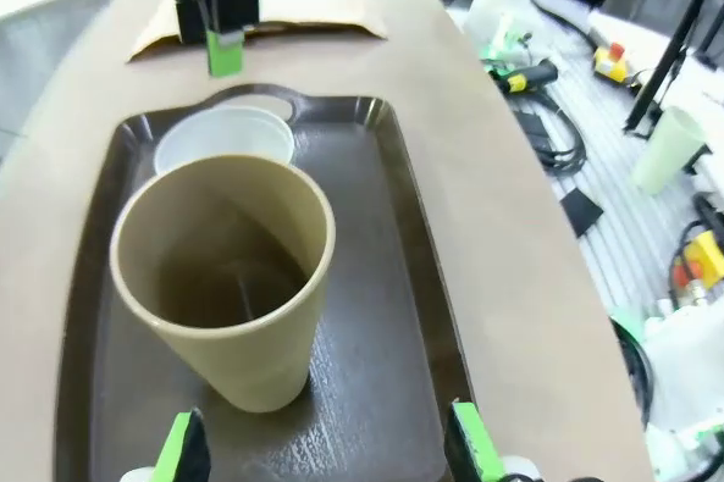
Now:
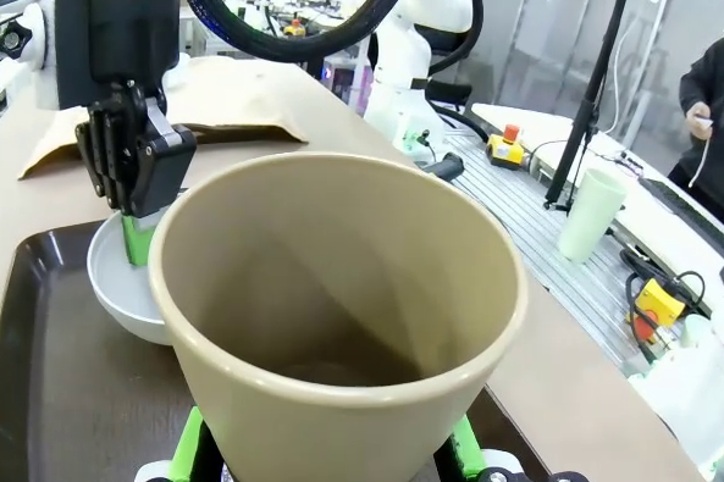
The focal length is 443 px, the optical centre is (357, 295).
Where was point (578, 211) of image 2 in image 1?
[653, 145]
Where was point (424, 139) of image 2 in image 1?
[524, 42]
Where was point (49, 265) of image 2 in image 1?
[141, 139]
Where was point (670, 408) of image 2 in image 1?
[667, 360]
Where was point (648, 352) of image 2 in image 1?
[675, 300]
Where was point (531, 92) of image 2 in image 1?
[671, 11]
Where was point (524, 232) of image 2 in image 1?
[602, 151]
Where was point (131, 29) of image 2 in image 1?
out of view
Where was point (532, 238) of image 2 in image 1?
[608, 159]
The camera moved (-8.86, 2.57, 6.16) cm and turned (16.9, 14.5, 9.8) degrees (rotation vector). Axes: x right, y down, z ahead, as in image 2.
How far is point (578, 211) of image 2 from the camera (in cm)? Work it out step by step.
In image 1: (653, 145)
Lens distortion: too large to triangulate
Depth ≈ 68.8 cm
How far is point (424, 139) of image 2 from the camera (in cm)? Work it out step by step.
In image 1: (524, 42)
Lens distortion: too large to triangulate
Depth ≈ 90.8 cm
